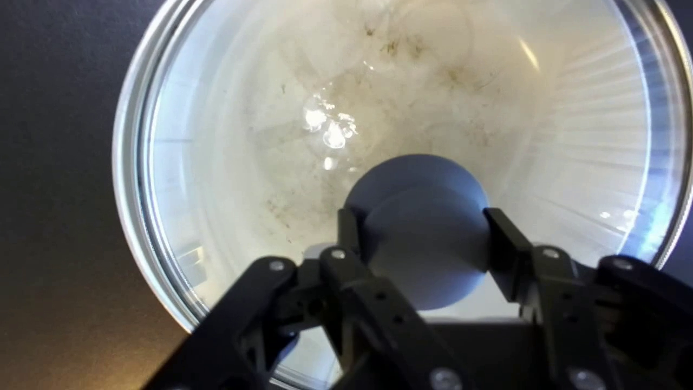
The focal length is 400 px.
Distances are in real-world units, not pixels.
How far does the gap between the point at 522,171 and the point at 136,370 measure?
318 mm

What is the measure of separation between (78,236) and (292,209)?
0.487 feet

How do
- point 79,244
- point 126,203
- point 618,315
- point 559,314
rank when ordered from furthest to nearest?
point 79,244 > point 126,203 > point 618,315 > point 559,314

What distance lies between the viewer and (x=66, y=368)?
30.4 centimetres

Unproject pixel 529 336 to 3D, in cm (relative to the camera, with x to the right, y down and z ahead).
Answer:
(4.2, 3.2, 9.2)

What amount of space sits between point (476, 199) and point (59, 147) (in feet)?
0.817

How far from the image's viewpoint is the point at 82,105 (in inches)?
9.41

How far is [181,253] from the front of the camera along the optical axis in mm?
220

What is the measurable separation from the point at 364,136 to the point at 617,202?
147 millimetres

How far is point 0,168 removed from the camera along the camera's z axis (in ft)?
0.818

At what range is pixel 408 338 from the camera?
0.263 feet

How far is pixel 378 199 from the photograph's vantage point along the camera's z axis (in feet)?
0.515

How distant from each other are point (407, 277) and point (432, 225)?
2.2cm

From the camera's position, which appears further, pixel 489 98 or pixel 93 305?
pixel 93 305

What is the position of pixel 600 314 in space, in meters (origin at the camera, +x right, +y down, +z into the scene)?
(0.072, 0.034, 0.115)

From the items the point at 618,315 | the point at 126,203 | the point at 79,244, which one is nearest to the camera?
the point at 618,315

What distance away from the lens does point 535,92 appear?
0.777 ft

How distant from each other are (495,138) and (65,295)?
31.2 cm

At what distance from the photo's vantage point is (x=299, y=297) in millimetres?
114

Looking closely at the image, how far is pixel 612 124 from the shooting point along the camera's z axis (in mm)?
218

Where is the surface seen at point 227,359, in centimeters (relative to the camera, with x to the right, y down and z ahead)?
(-2.5, 3.4, 8.2)

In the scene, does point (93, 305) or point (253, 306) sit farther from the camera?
point (93, 305)

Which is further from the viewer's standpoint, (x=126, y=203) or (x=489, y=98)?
(x=489, y=98)
